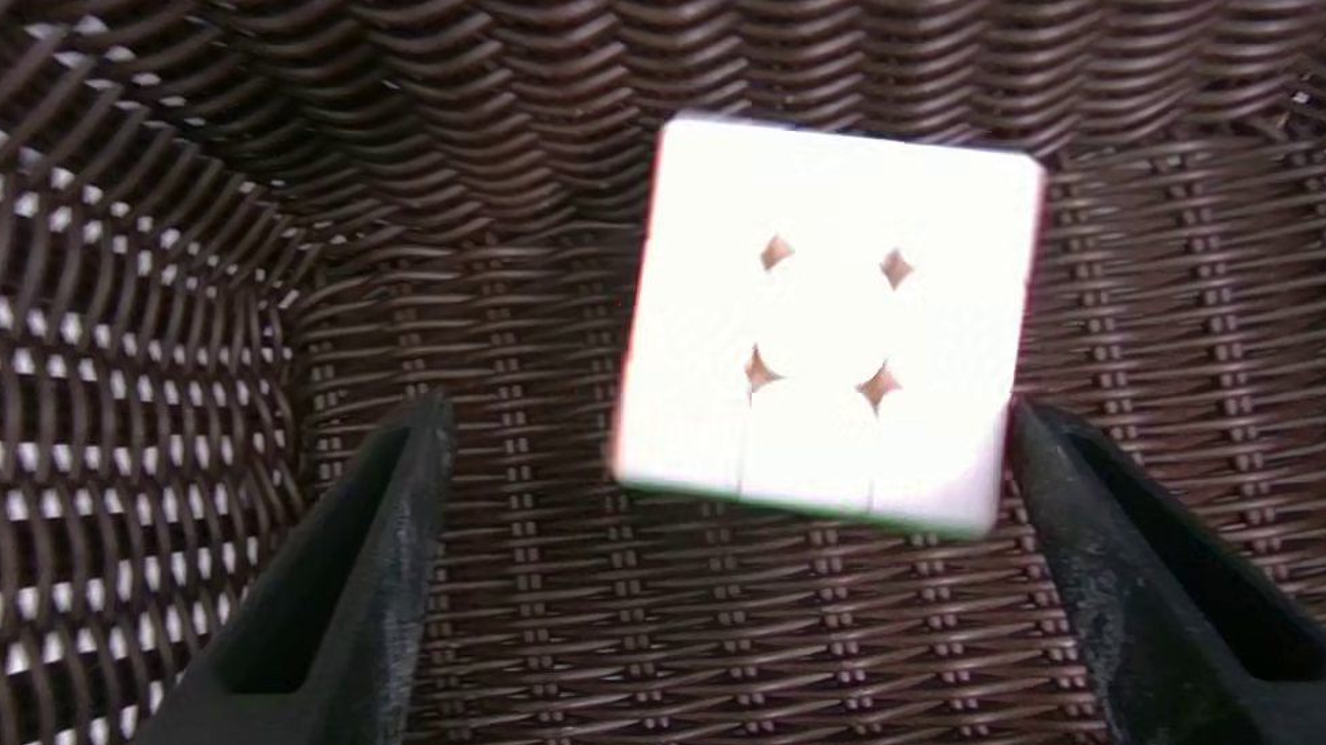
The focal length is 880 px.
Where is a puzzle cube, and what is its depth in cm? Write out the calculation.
Pixel: (827, 325)
Edges: (636, 294), (1017, 351)
Apparent span = sqrt((1017 - 636)**2 + (351 - 294)**2) = 385 px
Physical span ~ 6.2 cm
Depth = focal length * physical span / apparent span = 880 * 6.2 / 385 = 14.2 cm
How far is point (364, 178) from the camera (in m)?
0.185
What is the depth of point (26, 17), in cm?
13.1
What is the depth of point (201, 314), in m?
0.181
